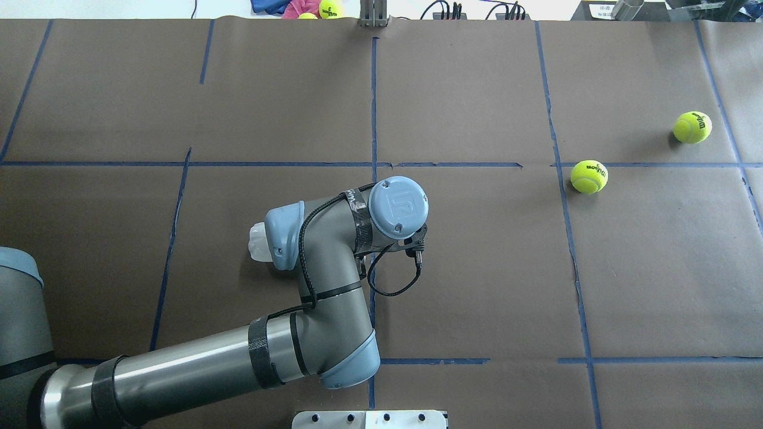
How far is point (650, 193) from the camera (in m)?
0.88
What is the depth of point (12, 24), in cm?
102.3
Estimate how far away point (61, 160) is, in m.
0.90
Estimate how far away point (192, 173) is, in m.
0.89
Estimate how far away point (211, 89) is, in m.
0.96
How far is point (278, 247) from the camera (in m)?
0.47
